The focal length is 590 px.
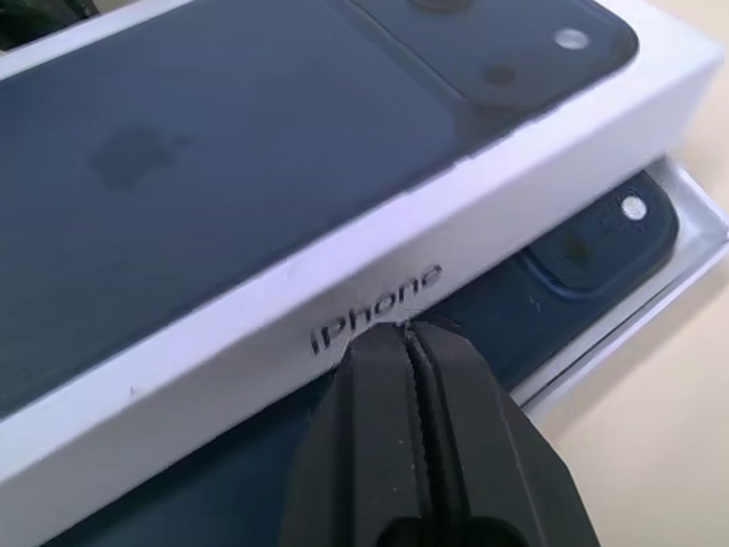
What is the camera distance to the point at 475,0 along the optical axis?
0.428ft

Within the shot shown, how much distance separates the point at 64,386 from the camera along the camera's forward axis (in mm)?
83

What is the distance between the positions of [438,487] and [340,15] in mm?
105

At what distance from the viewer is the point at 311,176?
104mm

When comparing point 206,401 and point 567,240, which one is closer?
point 206,401

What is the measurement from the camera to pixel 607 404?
0.130 metres

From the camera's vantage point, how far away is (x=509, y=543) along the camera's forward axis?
56 mm

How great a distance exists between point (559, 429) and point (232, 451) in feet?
0.229

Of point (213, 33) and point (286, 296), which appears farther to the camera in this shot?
point (213, 33)

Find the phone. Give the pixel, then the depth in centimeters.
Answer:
(593, 246), 13.1 centimeters

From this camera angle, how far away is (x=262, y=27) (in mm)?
128

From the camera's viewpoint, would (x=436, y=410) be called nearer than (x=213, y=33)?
Yes

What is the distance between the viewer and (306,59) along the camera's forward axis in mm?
122

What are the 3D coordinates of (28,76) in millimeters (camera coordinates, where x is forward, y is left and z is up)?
(122, 70, 41)

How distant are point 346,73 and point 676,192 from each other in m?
0.091

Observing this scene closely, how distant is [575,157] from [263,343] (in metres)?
0.068

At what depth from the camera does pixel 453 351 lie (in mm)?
80

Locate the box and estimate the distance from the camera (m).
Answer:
(697, 255), 0.146 m

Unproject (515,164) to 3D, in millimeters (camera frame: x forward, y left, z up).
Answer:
(105, -27, 19)
